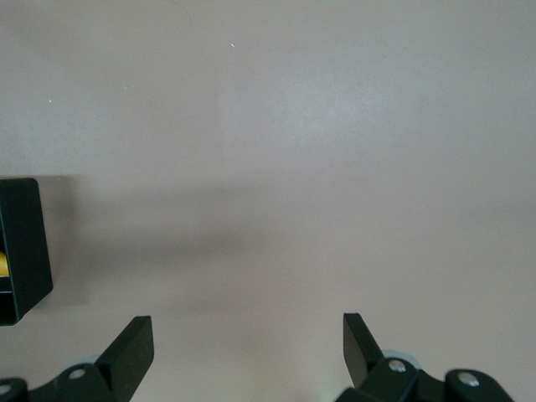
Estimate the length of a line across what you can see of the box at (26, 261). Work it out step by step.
True span ≈ 22.8 cm
Endpoints: (26, 177), (26, 312)
Span in pixels = 312 - 177 = 135 px
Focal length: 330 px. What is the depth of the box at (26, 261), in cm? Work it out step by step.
Distance from the camera = focal length · true span / span in pixels = 330 · 22.8 / 135 = 55.7 cm
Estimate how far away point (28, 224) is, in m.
0.546
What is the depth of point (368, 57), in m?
0.551
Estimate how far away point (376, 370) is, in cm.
10.5
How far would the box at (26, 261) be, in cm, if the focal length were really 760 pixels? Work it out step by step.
Distance from the camera = focal length · true span / span in pixels = 760 · 22.8 / 135 = 128.4 cm
